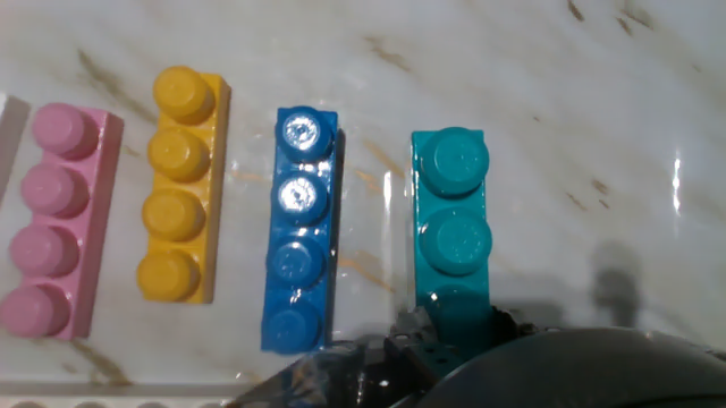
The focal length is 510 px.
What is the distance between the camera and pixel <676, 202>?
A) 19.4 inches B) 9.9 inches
B

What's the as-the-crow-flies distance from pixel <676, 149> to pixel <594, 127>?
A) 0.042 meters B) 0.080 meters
A

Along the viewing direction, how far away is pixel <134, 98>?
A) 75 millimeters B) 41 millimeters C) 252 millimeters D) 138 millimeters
C

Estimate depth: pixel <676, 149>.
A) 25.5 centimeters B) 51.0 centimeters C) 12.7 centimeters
A

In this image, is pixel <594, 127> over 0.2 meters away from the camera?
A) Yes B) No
A

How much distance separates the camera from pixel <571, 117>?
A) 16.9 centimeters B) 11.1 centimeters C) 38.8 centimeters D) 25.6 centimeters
D

